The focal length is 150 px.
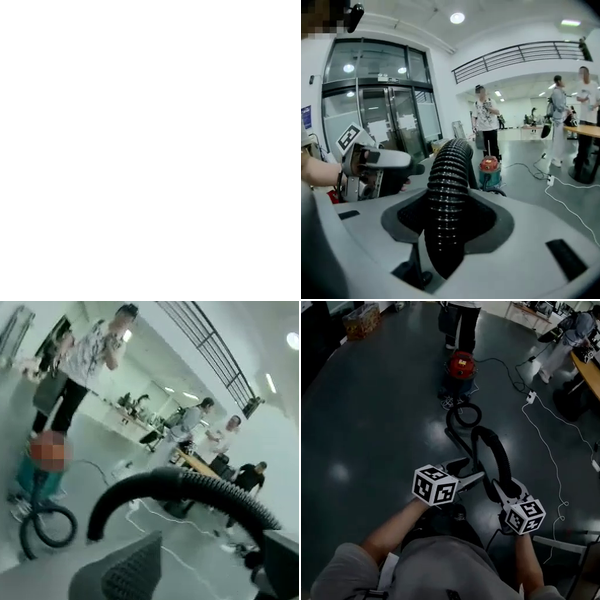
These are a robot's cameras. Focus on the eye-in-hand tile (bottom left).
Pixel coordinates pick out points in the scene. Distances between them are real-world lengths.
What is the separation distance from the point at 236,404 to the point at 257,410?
0.919 meters

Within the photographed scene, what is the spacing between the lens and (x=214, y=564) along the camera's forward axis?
1.440m

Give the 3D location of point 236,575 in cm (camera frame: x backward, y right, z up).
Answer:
(-136.3, 93.5, -160.1)

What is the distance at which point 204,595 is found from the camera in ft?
3.205

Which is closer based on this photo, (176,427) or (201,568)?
(201,568)

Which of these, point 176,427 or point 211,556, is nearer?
point 211,556

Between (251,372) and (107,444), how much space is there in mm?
5113

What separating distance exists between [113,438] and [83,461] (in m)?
1.661

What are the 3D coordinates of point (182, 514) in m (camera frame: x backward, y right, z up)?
(-2.222, 0.461, -0.983)

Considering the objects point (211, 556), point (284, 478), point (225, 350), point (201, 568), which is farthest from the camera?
point (225, 350)

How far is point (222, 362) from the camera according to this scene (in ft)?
12.742

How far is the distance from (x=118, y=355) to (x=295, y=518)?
14.948 feet

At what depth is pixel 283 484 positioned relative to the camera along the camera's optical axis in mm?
2792

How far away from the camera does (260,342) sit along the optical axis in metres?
3.665

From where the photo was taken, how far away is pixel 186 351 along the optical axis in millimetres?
3487

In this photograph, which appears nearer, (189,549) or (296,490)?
(189,549)

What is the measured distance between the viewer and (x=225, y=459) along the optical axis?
120.98 inches

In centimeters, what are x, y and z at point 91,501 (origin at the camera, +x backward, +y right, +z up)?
(-148.7, -56.1, -46.0)

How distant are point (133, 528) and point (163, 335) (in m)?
3.869

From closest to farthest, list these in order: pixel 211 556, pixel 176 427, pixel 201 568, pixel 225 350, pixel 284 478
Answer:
pixel 201 568
pixel 211 556
pixel 176 427
pixel 284 478
pixel 225 350

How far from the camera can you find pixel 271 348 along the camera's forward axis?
12.211ft

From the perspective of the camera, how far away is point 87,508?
1.373 meters

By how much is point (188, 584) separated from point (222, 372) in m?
5.039
